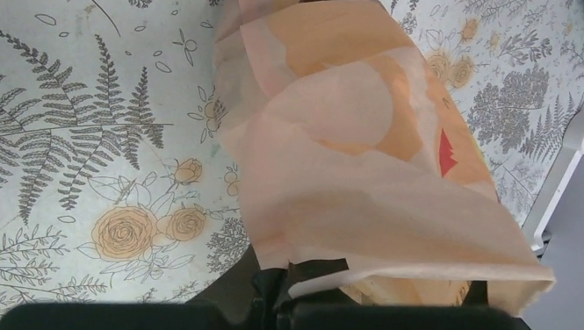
The bag located at [348, 145] sits 5.0 in from the camera.
Measured from the camera, the closer of pixel [153, 58] and pixel [478, 41] is pixel [153, 58].
Of pixel [205, 130] and pixel [63, 190], the one nearer the lens is pixel [63, 190].
